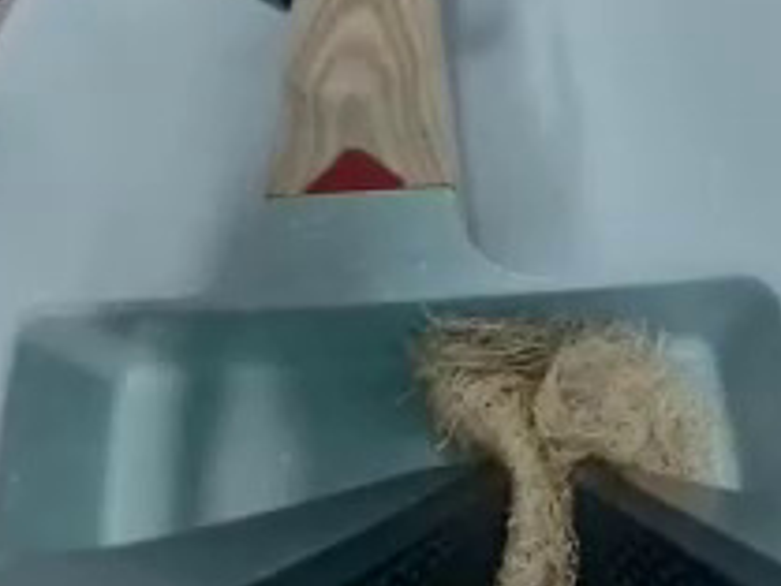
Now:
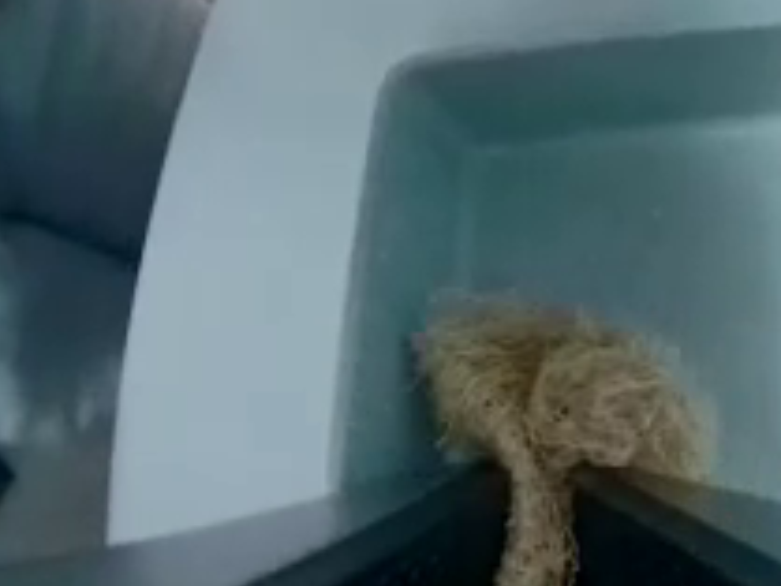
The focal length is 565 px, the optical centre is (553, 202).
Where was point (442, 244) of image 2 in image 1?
[95, 477]
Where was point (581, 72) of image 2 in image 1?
[192, 330]
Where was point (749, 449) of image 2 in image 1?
out of view
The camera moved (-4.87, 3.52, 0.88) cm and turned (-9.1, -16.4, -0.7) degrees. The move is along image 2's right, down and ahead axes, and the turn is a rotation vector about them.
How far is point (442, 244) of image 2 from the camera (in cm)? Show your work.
In image 1: (95, 477)
Lens distortion: too large to triangulate
Depth by eye ≈ 13.4 cm
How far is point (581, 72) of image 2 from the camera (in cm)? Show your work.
In image 1: (192, 330)
Lens distortion: too large to triangulate
Depth by eye ≈ 11.8 cm
